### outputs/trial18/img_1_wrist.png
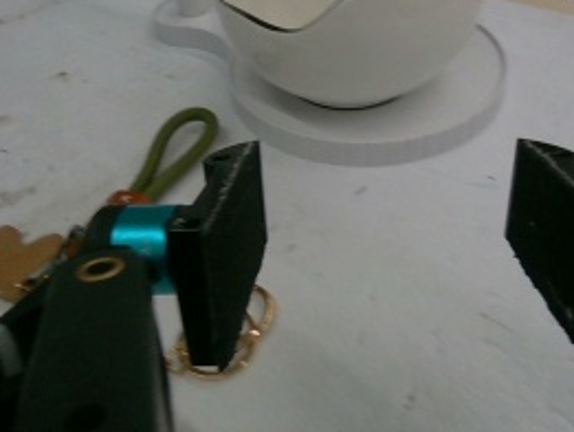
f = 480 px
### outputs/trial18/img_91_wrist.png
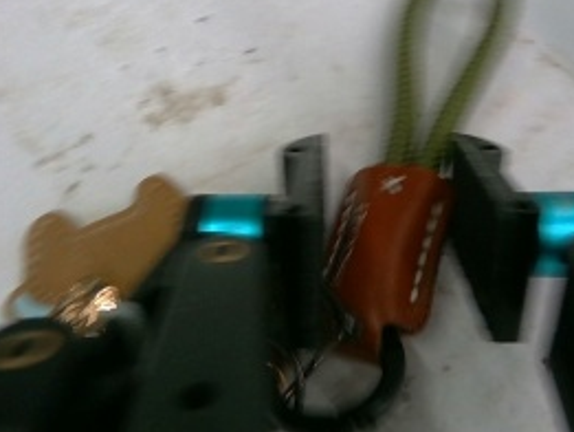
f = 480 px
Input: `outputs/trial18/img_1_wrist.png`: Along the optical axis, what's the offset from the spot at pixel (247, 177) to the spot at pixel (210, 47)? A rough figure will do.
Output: It's 232 millimetres farther away.
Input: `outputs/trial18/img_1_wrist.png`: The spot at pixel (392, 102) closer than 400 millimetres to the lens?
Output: yes
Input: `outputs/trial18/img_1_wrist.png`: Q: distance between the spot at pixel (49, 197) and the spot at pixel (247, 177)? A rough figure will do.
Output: 186 millimetres
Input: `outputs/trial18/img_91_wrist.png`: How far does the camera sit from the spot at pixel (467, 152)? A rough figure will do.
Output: It's 87 millimetres away.
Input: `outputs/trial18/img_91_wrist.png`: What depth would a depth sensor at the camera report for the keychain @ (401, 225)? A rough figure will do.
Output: The keychain @ (401, 225) sits about 92 millimetres away.
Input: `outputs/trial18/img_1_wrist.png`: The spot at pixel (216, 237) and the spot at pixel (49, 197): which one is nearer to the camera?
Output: It looks like the spot at pixel (216, 237) is nearer.
